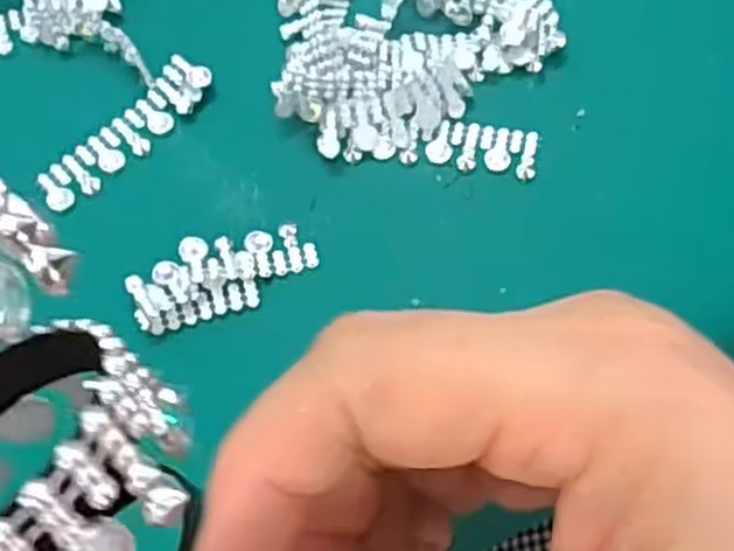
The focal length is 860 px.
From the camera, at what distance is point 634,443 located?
106 mm

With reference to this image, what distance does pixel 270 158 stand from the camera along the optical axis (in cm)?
35.5

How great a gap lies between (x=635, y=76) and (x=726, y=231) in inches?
2.93

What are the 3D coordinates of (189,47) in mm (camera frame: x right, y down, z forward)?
(-68, -92, 377)

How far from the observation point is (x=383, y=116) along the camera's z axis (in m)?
0.346

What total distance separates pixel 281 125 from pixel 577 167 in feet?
0.388

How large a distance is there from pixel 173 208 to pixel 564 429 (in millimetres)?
270

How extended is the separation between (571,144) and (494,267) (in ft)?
0.198

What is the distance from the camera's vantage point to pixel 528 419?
0.109 m

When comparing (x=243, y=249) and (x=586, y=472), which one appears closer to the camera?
(x=586, y=472)

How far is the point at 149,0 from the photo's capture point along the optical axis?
0.390 metres

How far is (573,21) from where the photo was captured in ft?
1.175

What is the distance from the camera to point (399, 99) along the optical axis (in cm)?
34.6

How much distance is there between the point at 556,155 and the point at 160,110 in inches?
6.29

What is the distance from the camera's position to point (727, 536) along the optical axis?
10.5 cm

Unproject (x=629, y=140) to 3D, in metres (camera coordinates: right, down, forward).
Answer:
(0.106, -0.054, 0.334)

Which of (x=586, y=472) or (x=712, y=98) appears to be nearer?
(x=586, y=472)

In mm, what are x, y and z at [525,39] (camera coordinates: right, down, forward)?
(66, -95, 347)

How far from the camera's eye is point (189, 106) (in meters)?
0.369

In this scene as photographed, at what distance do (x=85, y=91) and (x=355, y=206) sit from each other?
123mm
